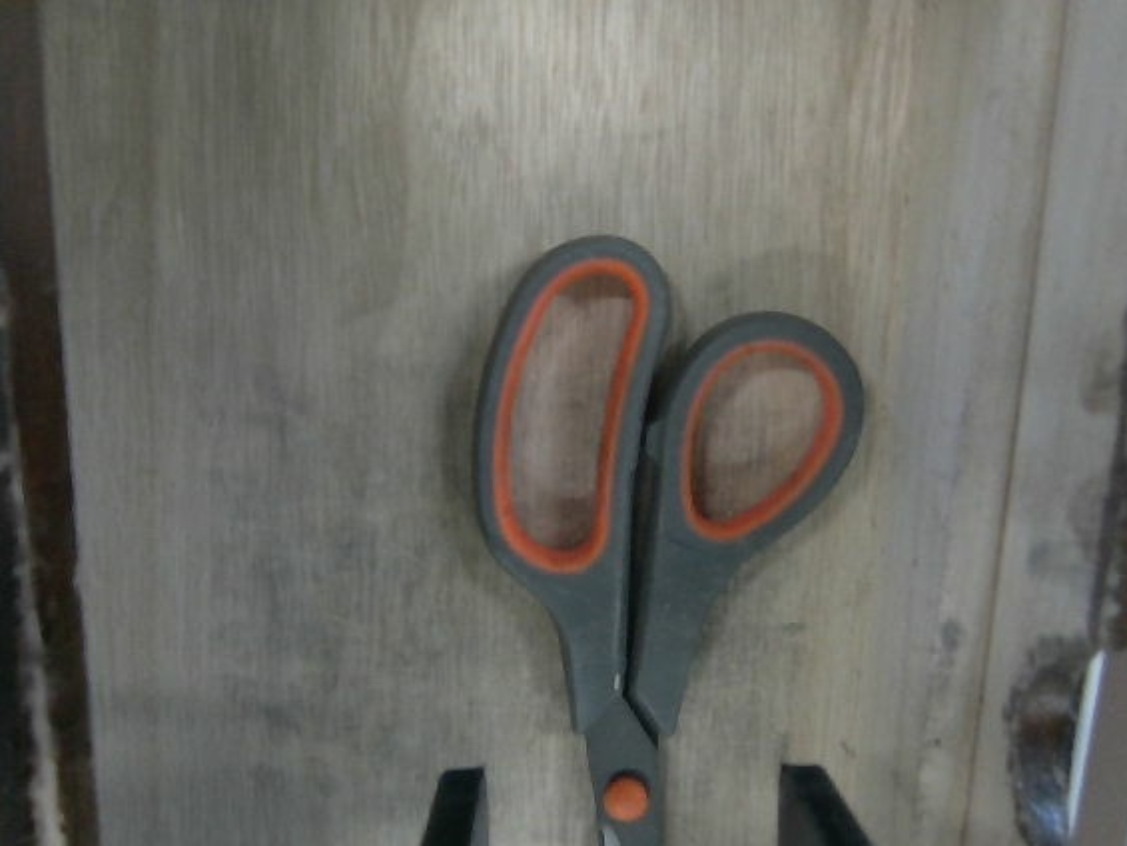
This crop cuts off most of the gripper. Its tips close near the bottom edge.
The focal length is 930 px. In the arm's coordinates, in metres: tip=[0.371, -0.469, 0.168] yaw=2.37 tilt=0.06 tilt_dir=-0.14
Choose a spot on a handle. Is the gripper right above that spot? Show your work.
Handle: at (579, 577)
Going straight down, the gripper lands at: (627, 718)
Gap right in the image ≈ -0.010 m
Gap up in the image ≈ 0.033 m
Image right, in the arm's axes = (cos(yaw), sin(yaw)) = (cos(2.37), sin(2.37)) = (-0.717, 0.697)
Image up, in the arm's axes = (-sin(yaw), cos(yaw)) = (-0.697, -0.717)
Move = gap right × image right + gap up × image up = -0.010 × (-0.717, 0.697) + 0.033 × (-0.697, -0.717) = (-0.016, -0.031) m
New position = tip + move = (0.371, -0.469) + (-0.016, -0.031) = (0.355, -0.500) m
Distance to move = √((-0.016)² + (-0.031)²) = 0.035 m
Lined up (within 0.02 m)? 0.035 ≥ 0.02, so no
